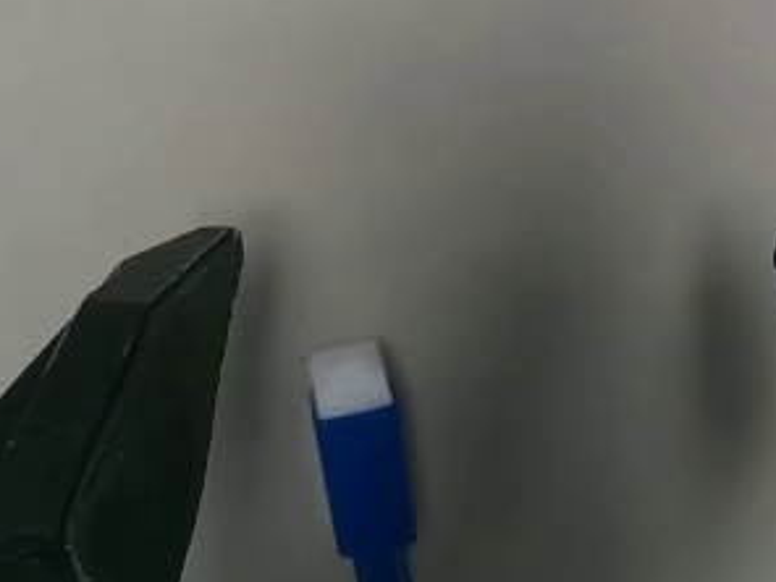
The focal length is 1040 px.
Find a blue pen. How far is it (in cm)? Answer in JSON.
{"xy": [357, 478], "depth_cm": 16.0}
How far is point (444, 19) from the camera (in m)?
0.158
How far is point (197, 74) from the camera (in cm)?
15.3
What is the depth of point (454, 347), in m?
0.171
